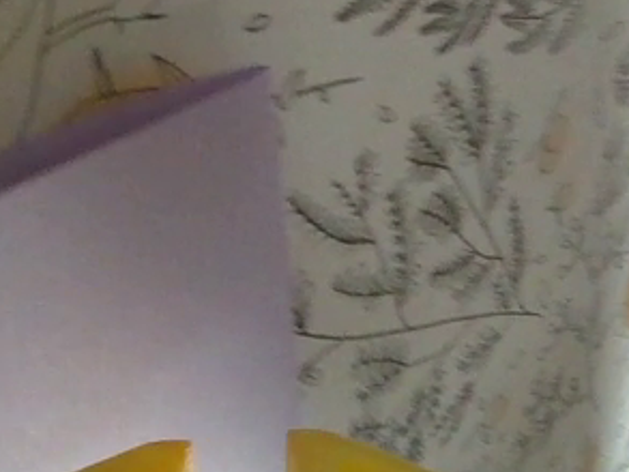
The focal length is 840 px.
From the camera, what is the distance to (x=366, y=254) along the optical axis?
0.147 metres

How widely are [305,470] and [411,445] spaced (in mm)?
104

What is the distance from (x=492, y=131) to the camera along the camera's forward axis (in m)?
0.170

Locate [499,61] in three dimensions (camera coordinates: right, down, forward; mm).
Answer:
(35, -34, 163)

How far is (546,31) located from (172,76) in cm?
10.1

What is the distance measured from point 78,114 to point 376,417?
9.8cm

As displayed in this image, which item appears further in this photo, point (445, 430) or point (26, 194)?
point (445, 430)

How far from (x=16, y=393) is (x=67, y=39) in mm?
39

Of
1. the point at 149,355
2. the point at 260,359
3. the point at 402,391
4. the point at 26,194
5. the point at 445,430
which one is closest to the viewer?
the point at 26,194

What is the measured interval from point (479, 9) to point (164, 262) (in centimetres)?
8.2

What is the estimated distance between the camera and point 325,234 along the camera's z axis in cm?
13.6

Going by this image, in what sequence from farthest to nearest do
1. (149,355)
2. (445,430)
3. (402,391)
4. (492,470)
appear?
(492,470)
(445,430)
(402,391)
(149,355)

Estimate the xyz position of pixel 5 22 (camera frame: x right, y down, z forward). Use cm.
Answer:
(-3.1, -2.2, 8.1)

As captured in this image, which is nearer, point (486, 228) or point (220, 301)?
point (220, 301)

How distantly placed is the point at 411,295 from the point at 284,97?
5.9 centimetres

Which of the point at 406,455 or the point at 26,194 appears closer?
the point at 26,194

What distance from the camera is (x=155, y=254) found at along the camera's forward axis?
100 mm

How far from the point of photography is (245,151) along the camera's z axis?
0.352 ft

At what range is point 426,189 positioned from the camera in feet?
0.512

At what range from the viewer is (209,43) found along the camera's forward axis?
0.340 feet

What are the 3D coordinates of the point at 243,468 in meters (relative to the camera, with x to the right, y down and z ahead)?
(-0.011, 0.036, 0.133)

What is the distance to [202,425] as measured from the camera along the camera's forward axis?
0.395 feet

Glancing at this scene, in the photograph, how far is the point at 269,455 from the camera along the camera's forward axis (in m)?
0.138
